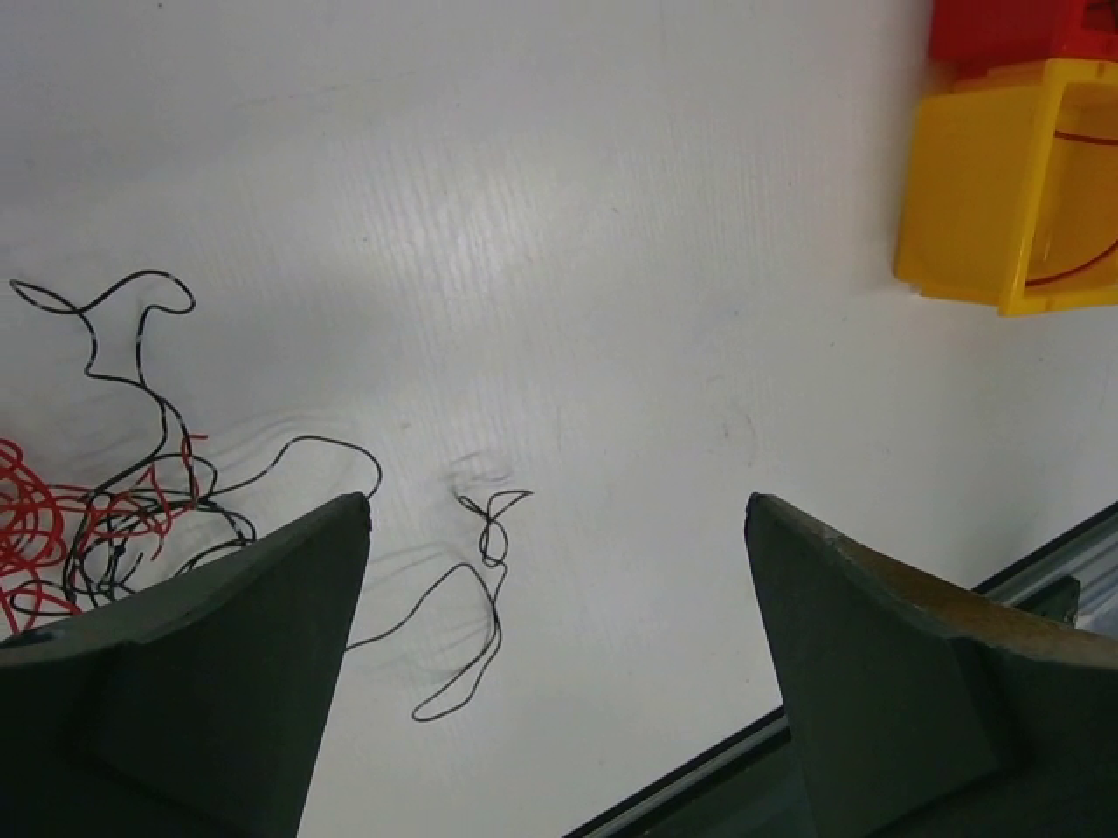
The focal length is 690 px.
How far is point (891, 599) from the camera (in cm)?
8.6
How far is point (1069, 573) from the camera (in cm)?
61.0
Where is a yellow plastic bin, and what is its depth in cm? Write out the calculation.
Location: (1010, 205)
Opposite edges: (1007, 68), (1007, 315)
Size in the image = 315 - 68 = 247 px
Real size ~ 12.1 cm
Depth = focal length * real size / size in the image = 690 * 12.1 / 247 = 33.8 cm
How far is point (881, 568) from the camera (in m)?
0.098
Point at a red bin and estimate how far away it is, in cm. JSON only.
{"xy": [980, 35], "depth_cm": 32.9}
